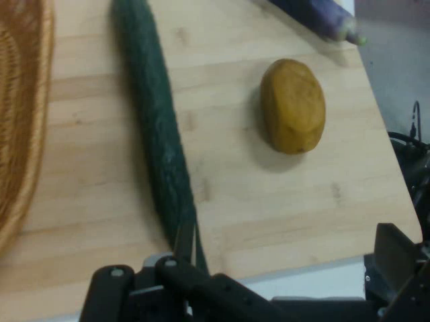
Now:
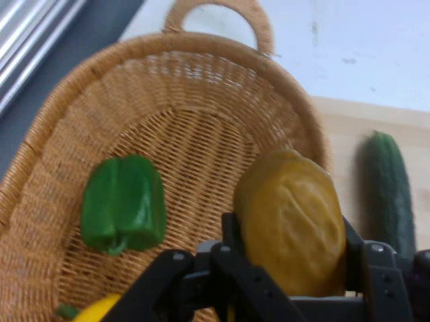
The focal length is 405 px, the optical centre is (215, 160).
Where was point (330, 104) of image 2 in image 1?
out of view
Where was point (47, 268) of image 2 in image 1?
out of view
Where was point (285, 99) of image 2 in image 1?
out of view
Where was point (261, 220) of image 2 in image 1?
out of view
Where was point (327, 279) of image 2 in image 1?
out of view
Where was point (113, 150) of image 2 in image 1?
out of view
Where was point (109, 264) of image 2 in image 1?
out of view
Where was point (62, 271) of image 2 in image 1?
out of view
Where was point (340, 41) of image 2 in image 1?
out of view
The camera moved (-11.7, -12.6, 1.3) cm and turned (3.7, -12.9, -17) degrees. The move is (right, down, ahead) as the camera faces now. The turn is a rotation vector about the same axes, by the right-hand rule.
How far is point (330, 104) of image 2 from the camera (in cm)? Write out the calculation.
In image 1: out of view, so can't triangulate
Depth by eye ~ 46.5 cm
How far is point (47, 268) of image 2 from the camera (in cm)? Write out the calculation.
In image 1: out of view, so can't triangulate
Depth by eye ~ 35.6 cm
